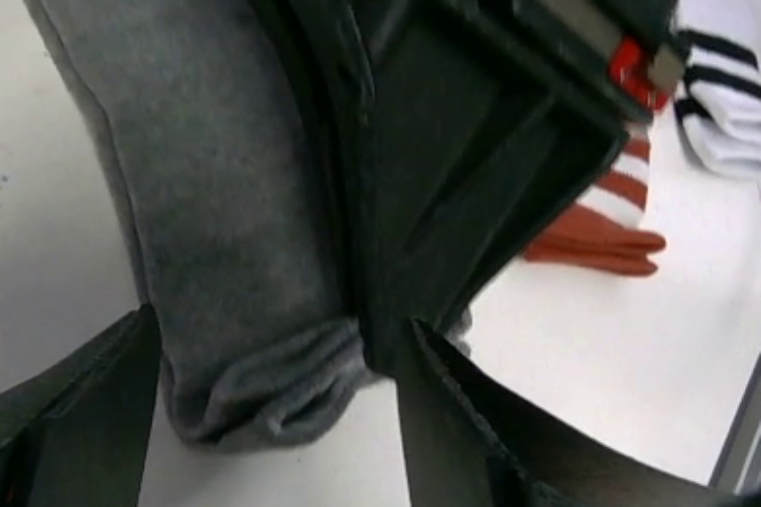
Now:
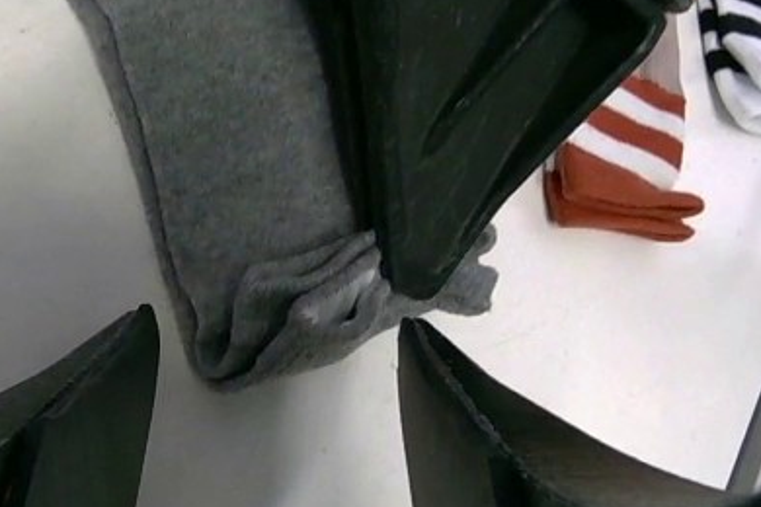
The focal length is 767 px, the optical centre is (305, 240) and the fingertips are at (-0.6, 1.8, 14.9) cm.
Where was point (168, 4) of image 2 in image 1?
[158, 97]
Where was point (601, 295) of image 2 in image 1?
[569, 325]
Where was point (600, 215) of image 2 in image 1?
[565, 252]
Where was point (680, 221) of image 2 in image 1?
[644, 257]
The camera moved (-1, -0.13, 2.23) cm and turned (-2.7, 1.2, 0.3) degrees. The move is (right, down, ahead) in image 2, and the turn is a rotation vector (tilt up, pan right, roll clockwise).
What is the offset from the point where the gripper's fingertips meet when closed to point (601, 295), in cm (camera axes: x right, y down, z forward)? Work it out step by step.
Same point in image 1: (569, 325)
Lens distortion: small
With the camera's turn undone = (569, 325) rotated by (2.7, -1.2, -0.3) degrees = (550, 287)
Disparity in x = 550 - 601 = -51 px
Pixels from centre = 550 - 305 = 245 px
Depth = (focal length * move right - pixels from centre * move ahead) / disparity = (767 * (-1) - 245 * 2.23) / (-51) = (-767 - 546.35) / (-51) = -1313.35 / (-51) = 25.8 cm
Right of the camera = (x - centre x) * depth / focal length = (601 - 305) * 25.8 / 767 = 10.0 cm
Down from the camera = (y - centre y) * depth / focal length = (295 - 240) * 25.8 / 767 = 1.9 cm
From the fingertips = (right, down, depth) - fingertips = (10.0, 1.9, 25.8) - (-0.6, 1.8, 14.9) = (10.6, 0.1, 10.9) cm
Would the fingertips close on that exact spot? no
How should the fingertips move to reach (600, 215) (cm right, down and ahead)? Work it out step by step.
Same point in image 1: (565, 252)
Lens distortion: small
With the camera's turn undone = (565, 252) rotated by (2.7, -1.2, -0.3) degrees = (547, 215)
Disparity in x = 547 - 600 = -53 px
Pixels from centre = 547 - 305 = 242 px
Depth = (focal length * move right - pixels from centre * move ahead) / disparity = (767 * (-1) - 242 * 2.23) / (-53) = (-767 - 539.66) / (-53) = -1306.66 / (-53) = 24.7 cm
Right of the camera = (x - centre x) * depth / focal length = (600 - 305) * 24.7 / 767 = 9.5 cm
Down from the camera = (y - centre y) * depth / focal length = (215 - 240) * 24.7 / 767 = -0.8 cm
From the fingertips = (right, down, depth) - fingertips = (9.5, -0.8, 24.7) - (-0.6, 1.8, 14.9) = (10.1, -2.6, 9.8) cm
Would the fingertips close on that exact spot? no
